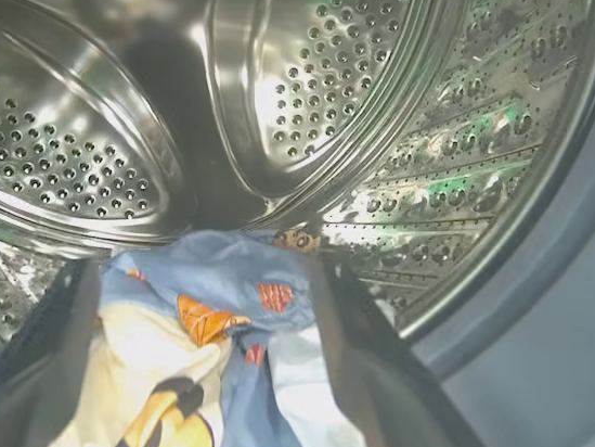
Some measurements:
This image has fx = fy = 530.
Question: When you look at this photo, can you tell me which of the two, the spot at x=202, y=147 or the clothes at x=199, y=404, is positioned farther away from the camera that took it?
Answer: The spot at x=202, y=147.

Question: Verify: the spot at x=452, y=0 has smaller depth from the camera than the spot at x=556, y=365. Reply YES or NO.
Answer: NO.

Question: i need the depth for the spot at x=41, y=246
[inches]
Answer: 18.7 inches.

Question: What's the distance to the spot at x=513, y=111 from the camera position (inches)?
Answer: 15.2 inches.

